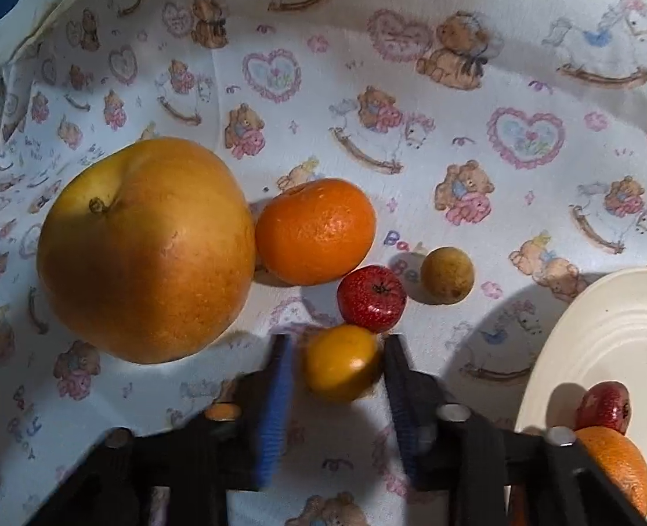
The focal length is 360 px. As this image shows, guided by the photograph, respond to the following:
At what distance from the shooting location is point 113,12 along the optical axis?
0.168m

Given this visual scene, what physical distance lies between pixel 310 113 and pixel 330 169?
0.032 m

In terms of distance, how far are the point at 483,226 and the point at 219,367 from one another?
0.140 meters

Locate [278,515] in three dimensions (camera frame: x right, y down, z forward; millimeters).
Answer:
(-17, 89, 102)

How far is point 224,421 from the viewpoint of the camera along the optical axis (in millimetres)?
75

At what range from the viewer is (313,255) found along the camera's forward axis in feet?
0.431

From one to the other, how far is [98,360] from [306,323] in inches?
3.98

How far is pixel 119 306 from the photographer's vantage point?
3.45 inches

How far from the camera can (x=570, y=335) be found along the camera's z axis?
111 mm

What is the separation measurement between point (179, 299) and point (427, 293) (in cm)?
10.4

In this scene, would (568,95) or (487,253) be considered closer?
(568,95)

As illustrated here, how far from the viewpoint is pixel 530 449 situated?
0.064 m

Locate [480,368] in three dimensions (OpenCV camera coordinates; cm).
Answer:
(6.3, 4.3, 13.0)

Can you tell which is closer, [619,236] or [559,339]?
[559,339]

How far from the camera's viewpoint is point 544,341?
0.436 feet

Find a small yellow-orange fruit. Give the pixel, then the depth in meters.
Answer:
(342, 362), 0.110 meters

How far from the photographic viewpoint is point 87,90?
0.742 ft

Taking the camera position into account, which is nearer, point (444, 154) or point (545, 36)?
point (545, 36)
